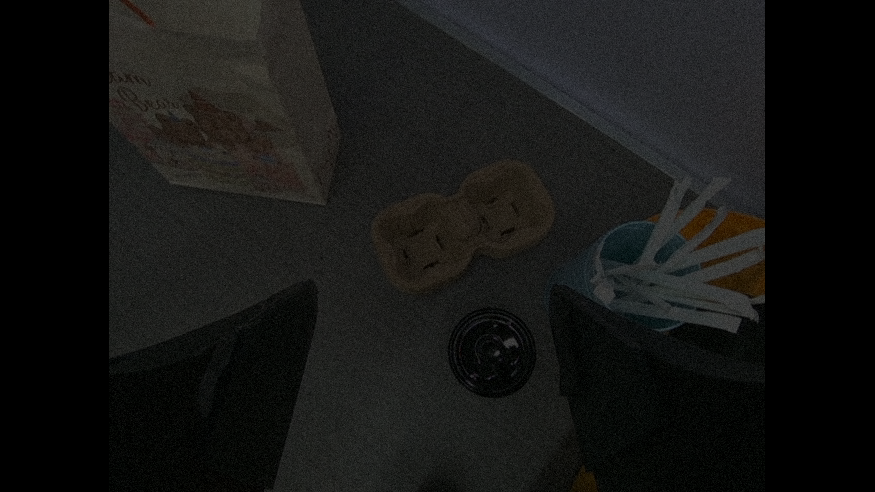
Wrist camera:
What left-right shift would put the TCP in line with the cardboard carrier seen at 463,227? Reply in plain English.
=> Approximately 3.0 cm to the right.
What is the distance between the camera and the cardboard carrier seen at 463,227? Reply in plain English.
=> It's roughly 46.0 cm from the lens.
